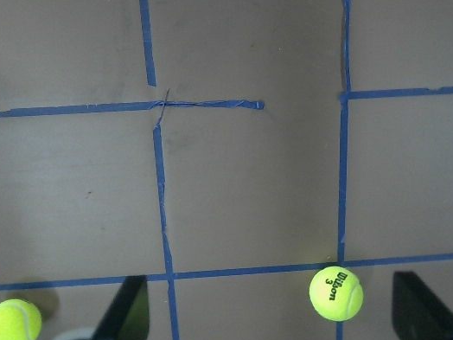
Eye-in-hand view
The image puts the tennis ball at (337, 292) at a depth of 0.509 m.
The width across the tennis ball at (337, 292) works out to 0.069 m.
